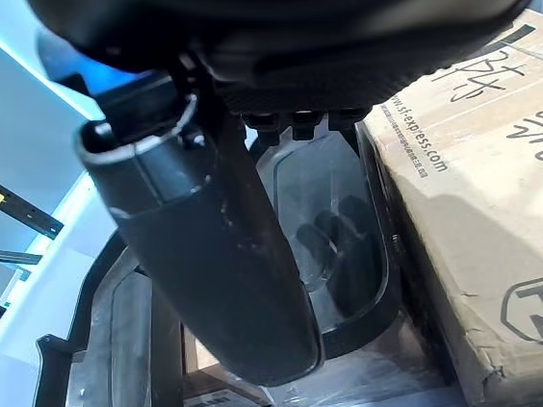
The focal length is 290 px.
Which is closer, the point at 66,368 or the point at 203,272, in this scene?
the point at 203,272

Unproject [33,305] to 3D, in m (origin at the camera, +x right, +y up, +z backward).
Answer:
(-0.233, -0.100, -0.283)

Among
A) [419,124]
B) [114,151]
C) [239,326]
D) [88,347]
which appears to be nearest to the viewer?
[114,151]

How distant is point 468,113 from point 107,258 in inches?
14.76

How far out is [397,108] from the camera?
0.755ft

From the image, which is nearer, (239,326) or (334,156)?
(239,326)

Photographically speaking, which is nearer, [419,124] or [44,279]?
[419,124]

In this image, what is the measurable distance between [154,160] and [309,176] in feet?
0.817

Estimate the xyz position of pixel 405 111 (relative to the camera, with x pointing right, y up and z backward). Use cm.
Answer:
(10.1, 7.0, -22.2)

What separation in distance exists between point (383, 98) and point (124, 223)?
61 millimetres

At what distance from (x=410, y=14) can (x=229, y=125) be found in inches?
1.41

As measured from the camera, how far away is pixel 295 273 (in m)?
0.077

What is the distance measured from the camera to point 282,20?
4.3 centimetres

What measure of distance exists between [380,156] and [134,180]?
19.1 centimetres

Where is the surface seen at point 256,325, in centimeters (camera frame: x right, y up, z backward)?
(-0.4, -3.0, -7.0)

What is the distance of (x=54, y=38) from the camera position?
0.047m

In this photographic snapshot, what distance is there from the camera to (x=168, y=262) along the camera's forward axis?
5.7 centimetres

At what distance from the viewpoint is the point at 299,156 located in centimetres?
32.2

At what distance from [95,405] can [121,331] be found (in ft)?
0.198

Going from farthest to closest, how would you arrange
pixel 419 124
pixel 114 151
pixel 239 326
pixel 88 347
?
pixel 88 347 > pixel 419 124 > pixel 239 326 > pixel 114 151

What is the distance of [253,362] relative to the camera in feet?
0.253

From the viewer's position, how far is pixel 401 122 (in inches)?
8.54

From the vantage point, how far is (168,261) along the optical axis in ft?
0.188
